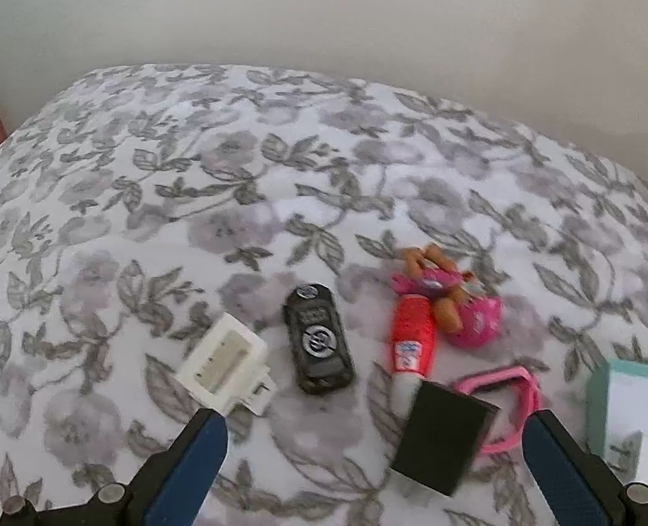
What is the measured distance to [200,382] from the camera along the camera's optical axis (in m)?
0.198

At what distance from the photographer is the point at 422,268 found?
0.249 metres

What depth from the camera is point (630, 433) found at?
0.176m

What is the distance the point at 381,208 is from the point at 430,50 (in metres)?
0.268

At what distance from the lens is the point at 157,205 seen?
32.8cm

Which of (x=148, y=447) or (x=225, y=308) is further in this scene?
(x=225, y=308)

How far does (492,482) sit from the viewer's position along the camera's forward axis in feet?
0.580

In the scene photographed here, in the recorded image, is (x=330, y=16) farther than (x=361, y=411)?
Yes

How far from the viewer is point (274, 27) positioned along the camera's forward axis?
0.478m

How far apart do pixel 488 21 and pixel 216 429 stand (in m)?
0.478

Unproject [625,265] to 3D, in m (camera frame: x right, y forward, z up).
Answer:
(0.263, 0.264, 0.006)

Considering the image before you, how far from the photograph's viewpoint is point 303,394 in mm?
218

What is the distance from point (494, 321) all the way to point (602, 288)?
0.127 metres

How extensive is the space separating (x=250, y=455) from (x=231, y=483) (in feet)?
0.067

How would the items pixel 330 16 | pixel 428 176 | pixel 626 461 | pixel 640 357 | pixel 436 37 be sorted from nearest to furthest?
pixel 626 461 → pixel 640 357 → pixel 428 176 → pixel 436 37 → pixel 330 16

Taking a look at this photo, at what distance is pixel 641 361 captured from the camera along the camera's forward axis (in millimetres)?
210

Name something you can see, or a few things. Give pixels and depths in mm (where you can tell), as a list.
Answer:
- pink bracelet (502, 407)
- pink doll toy (451, 296): 223 mm
- black box (440, 447): 164 mm
- red tube (413, 339): 217 mm
- white plug adapter (226, 359): 207 mm
- black key fob (317, 340): 211 mm

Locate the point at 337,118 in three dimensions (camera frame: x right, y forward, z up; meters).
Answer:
(0.012, 0.396, 0.156)
